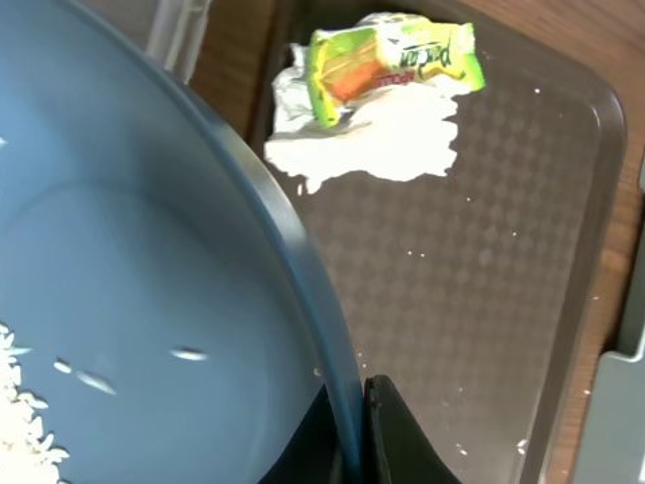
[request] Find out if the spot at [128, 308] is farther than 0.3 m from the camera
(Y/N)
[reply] N
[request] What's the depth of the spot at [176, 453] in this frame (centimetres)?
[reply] 14 cm
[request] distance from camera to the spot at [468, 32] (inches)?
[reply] 11 in
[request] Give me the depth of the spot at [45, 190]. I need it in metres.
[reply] 0.14 m
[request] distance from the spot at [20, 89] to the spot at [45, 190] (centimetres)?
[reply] 3 cm
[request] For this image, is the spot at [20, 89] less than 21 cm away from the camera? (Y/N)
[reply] Y
